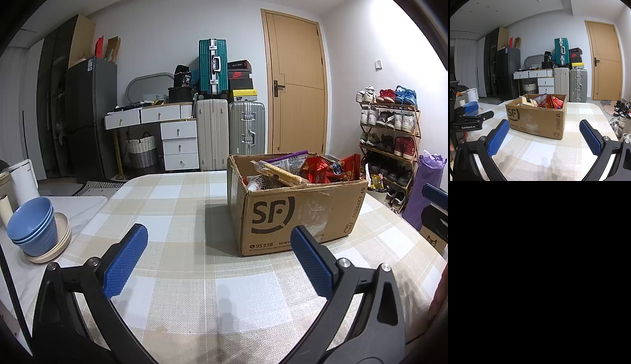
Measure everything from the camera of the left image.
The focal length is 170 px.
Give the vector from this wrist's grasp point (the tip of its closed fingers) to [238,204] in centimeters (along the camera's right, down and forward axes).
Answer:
(2.9, 0.8, 13.0)

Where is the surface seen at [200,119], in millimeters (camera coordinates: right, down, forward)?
(-217, -617, 1811)

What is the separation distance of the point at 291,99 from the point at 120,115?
242.4 centimetres

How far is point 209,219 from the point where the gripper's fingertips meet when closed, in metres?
0.262

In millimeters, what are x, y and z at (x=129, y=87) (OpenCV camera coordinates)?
(-1332, -1306, 2015)

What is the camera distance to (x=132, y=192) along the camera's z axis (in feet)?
1.716

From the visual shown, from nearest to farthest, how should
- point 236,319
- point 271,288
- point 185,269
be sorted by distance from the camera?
point 236,319, point 271,288, point 185,269

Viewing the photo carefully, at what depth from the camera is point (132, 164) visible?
2.056 m

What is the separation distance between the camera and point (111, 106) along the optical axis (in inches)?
74.69

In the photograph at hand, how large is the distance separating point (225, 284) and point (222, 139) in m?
1.757

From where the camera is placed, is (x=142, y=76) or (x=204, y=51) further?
(x=142, y=76)

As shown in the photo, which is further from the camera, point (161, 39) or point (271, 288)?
point (161, 39)

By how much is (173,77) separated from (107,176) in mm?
1635

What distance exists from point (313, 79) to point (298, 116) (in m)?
0.743

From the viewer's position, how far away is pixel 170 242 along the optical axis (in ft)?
1.019

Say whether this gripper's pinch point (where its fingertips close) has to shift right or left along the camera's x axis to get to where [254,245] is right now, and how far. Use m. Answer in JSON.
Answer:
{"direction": "right", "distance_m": 0.056}

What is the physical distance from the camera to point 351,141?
6.521ft

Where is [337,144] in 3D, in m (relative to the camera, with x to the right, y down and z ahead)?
(1.974, -0.535, 2.346)

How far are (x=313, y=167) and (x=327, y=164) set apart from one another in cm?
2.7

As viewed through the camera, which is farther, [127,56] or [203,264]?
[127,56]

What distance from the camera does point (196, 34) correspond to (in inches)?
72.35

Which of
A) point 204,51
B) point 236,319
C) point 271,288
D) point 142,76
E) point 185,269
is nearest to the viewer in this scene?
point 236,319

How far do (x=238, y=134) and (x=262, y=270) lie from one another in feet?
5.614

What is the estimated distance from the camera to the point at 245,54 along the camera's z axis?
78.73 inches

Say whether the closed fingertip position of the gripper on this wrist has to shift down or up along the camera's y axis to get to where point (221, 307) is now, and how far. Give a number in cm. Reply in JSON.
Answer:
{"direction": "down", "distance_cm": 14.4}

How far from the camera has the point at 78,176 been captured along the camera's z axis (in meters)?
2.001

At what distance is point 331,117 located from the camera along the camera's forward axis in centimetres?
241.6
